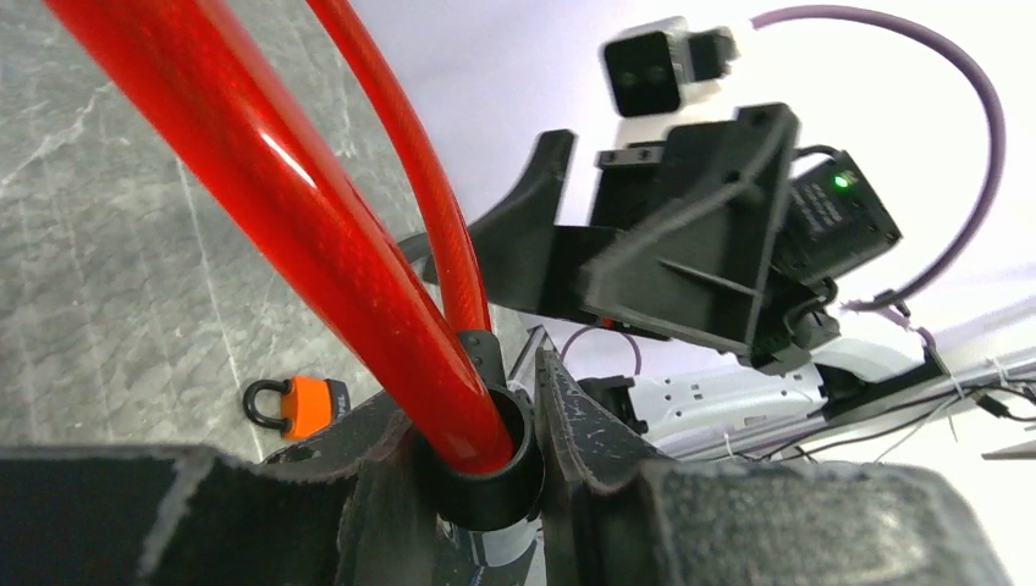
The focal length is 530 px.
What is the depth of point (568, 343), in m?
0.85
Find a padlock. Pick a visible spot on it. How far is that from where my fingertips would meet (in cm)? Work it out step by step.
Where the fingertips would meet: at (495, 358), depth ~ 14.9 cm
Padlock: at (314, 397), depth ~ 35.2 cm
Forward = object depth - fingertip depth = 35.2 - 14.9 = 20.3 cm
Right of the fingertips ~ -12.9 cm
Down from the fingertips ~ 5.0 cm
Straight-line distance = sqrt(forward**2 + right**2 + down**2) = sqrt(20.3**2 + (-12.9)**2 + 5.0**2) = 24.6 cm
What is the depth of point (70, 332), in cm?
26.0
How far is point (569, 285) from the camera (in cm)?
26.8
